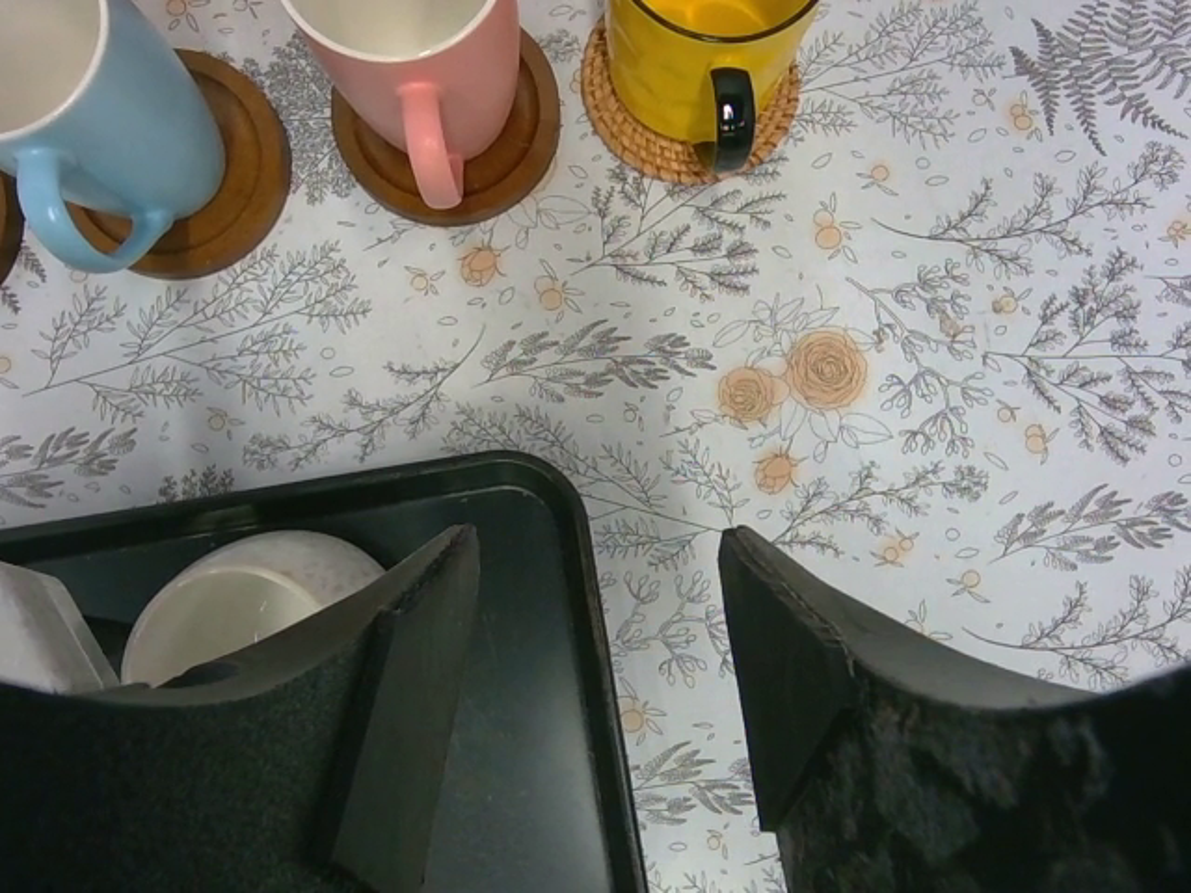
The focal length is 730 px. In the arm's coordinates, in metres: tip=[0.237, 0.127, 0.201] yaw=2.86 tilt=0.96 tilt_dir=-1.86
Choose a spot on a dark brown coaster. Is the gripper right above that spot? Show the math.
Dark brown coaster: at (503, 175)
Where the gripper would land: (603, 531)
Gap right in the picture ~ -0.047 m
Gap up in the picture ~ 0.167 m
Picture right, in the arm's axes = (cos(yaw), sin(yaw)) = (cos(2.86), sin(2.86)) = (-0.961, 0.278)
Picture up, in the arm's axes = (-sin(yaw), cos(yaw)) = (-0.278, -0.961)
Move = gap right * picture right + gap up * picture up = -0.047 * (-0.961, 0.278) + 0.167 * (-0.278, -0.961) = (-0.001, -0.174) m
Target = tip + move = (0.237, 0.127) + (-0.001, -0.174) = (0.236, -0.047) m
Length of the move = sqrt((-0.001)**2 + (-0.174)**2) = 0.174 m
Lined up (within 0.02 m)? 0.174 >= 0.02, so no
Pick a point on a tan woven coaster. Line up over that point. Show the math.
Tan woven coaster: at (659, 157)
Where the gripper would land: (603, 531)
Gap right in the picture ~ 0.027 m
Gap up in the picture ~ 0.179 m
Picture right, in the arm's axes = (cos(yaw), sin(yaw)) = (cos(2.86), sin(2.86)) = (-0.961, 0.278)
Picture up, in the arm's axes = (-sin(yaw), cos(yaw)) = (-0.278, -0.961)
Move = gap right * picture right + gap up * picture up = 0.027 * (-0.961, 0.278) + 0.179 * (-0.278, -0.961) = (-0.076, -0.165) m
Target = tip + move = (0.237, 0.127) + (-0.076, -0.165) = (0.161, -0.038) m
Length of the move = sqrt((-0.076)**2 + (-0.165)**2) = 0.182 m
Lined up before moving (within 0.02 m)? 0.182 >= 0.02, so no
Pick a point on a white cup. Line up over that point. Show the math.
White cup: at (267, 581)
Where the gripper would land: (603, 531)
Gap right in the picture ~ -0.119 m
Gap up in the picture ~ -0.017 m
Picture right, in the arm's axes = (cos(yaw), sin(yaw)) = (cos(2.86), sin(2.86)) = (-0.961, 0.278)
Picture up, in the arm's axes = (-sin(yaw), cos(yaw)) = (-0.278, -0.961)
Move = gap right * picture right + gap up * picture up = -0.119 * (-0.961, 0.278) + (-0.017) * (-0.278, -0.961) = (0.119, -0.017) m
Target = tip + move = (0.237, 0.127) + (0.119, -0.017) = (0.356, 0.110) m
Length of the move = sqrt(0.119**2 + (-0.017)**2) = 0.120 m
Lined up before moving (within 0.02 m)? 0.120 >= 0.02, so no
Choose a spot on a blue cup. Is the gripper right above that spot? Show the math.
Blue cup: at (108, 129)
Where the gripper would land: (603, 531)
Gap right in the picture ~ -0.176 m
Gap up in the picture ~ 0.145 m
Picture right, in the arm's axes = (cos(yaw), sin(yaw)) = (cos(2.86), sin(2.86)) = (-0.961, 0.278)
Picture up, in the arm's axes = (-sin(yaw), cos(yaw)) = (-0.278, -0.961)
Move = gap right * picture right + gap up * picture up = -0.176 * (-0.961, 0.278) + 0.145 * (-0.278, -0.961) = (0.129, -0.188) m
Target = tip + move = (0.237, 0.127) + (0.129, -0.188) = (0.366, -0.061) m
Length of the move = sqrt(0.129**2 + (-0.188)**2) = 0.228 m
Lined up (within 0.02 m)? 0.228 >= 0.02, so no
